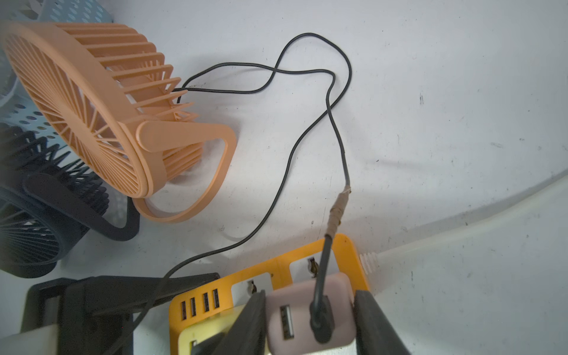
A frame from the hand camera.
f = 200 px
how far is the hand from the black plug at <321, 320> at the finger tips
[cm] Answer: 2.0 cm
